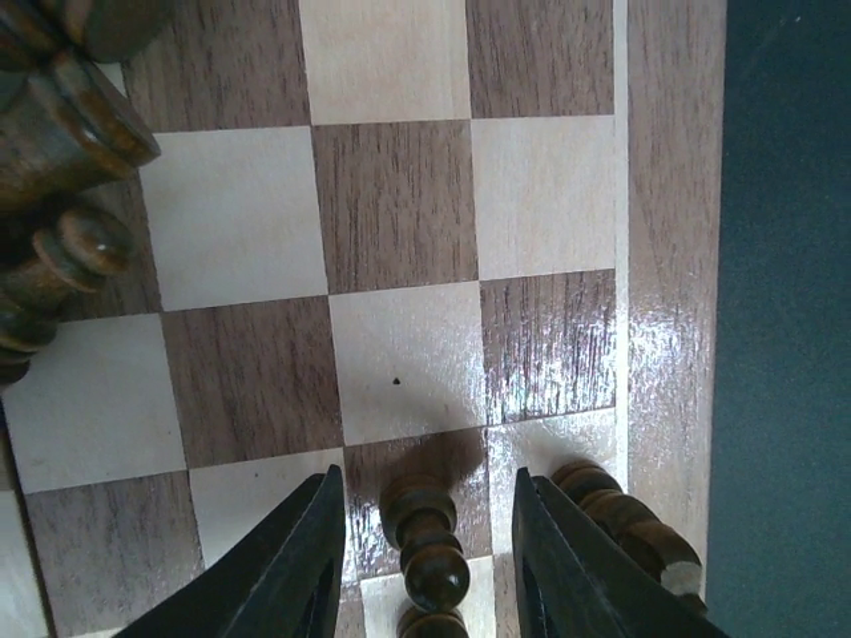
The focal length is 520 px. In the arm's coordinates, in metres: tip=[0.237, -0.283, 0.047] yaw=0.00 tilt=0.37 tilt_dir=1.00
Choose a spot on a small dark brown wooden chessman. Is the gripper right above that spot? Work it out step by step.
Small dark brown wooden chessman: pixel (418, 511)
Where the gripper would land: (428, 497)
Error right in the image ≈ -0.002 m
Error up in the image ≈ -0.004 m
Image right, in the arm's axes = (cos(yaw), sin(yaw)) = (cos(0.00), sin(0.00)) = (1.000, 0.000)
Image up, in the arm's axes = (-sin(yaw), cos(yaw)) = (0.000, 1.000)
Move = error right · image right + error up · image up = -0.002 · (1.000, 0.000) + (-0.004) · (0.000, 1.000) = (-0.002, -0.004) m
New position = tip + move = (0.237, -0.283) + (-0.002, -0.004) = (0.235, -0.287) m
Length of the move = √((-0.002)² + (-0.004)²) = 0.004 m
Lined up (within 0.02 m)? 0.004 < 0.02, so yes
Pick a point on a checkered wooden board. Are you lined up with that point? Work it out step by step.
Checkered wooden board: pixel (370, 285)
Where the gripper would land: (428, 497)
Error right in the image ≈ -0.010 m
Error up in the image ≈ 0.039 m
Image right, in the arm's axes = (cos(yaw), sin(yaw)) = (cos(0.00), sin(0.00)) = (1.000, 0.000)
Image up, in the arm's axes = (-sin(yaw), cos(yaw)) = (0.000, 1.000)
Move = error right · image right + error up · image up = -0.010 · (1.000, 0.000) + 0.039 · (0.000, 1.000) = (-0.010, 0.039) m
New position = tip + move = (0.237, -0.283) + (-0.010, 0.039) = (0.227, -0.244) m
Length of the move = √((-0.010)² + 0.039²) = 0.040 m
Lined up (within 0.02 m)? 0.040 ≥ 0.02, so no
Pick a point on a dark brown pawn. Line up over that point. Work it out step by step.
Dark brown pawn: pixel (72, 133)
Where the gripper would land: (428, 497)
Error right in the image ≈ -0.053 m
Error up in the image ≈ 0.062 m
Image right, in the arm's axes = (cos(yaw), sin(yaw)) = (cos(0.00), sin(0.00)) = (1.000, 0.000)
Image up, in the arm's axes = (-sin(yaw), cos(yaw)) = (0.000, 1.000)
Move = error right · image right + error up · image up = -0.053 · (1.000, 0.000) + 0.062 · (0.000, 1.000) = (-0.053, 0.062) m
New position = tip + move = (0.237, -0.283) + (-0.053, 0.062) = (0.184, -0.221) m
Length of the move = √((-0.053)² + 0.062²) = 0.082 m
Lined up before the move (within 0.02 m)? 0.082 ≥ 0.02, so no
